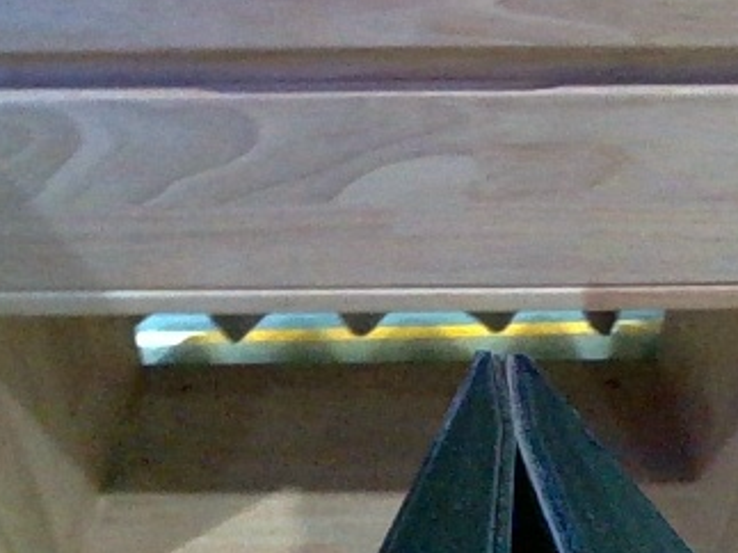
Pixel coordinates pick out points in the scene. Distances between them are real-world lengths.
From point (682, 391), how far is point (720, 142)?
0.474 metres

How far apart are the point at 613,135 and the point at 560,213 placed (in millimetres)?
56

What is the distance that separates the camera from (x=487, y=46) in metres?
0.441

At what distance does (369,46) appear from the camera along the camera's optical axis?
0.444 metres

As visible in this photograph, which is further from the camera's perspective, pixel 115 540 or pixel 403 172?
pixel 115 540

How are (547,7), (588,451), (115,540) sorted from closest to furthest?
(588,451)
(547,7)
(115,540)

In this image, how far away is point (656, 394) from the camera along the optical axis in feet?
3.113

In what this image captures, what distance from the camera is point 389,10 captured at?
0.431 m

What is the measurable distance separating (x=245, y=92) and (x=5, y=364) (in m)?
0.330

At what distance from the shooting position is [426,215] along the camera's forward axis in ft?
1.681

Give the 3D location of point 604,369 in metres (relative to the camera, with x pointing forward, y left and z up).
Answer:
(0.986, -0.255, -0.099)

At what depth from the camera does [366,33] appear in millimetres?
439

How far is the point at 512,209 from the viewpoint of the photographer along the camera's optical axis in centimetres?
50.7

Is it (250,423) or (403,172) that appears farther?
(250,423)

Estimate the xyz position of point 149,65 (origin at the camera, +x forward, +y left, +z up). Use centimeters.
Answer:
(46.8, 11.3, 10.9)

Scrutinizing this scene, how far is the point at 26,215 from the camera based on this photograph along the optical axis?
52.8cm

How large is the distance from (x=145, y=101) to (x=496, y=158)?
0.188 meters

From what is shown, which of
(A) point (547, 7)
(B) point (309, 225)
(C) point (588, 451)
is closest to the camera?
(C) point (588, 451)

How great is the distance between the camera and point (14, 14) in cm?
44.5

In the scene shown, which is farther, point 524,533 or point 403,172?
point 403,172

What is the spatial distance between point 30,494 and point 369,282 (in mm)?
367

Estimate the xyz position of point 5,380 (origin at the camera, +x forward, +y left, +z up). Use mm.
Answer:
(685, 263, -74)

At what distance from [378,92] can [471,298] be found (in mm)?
147
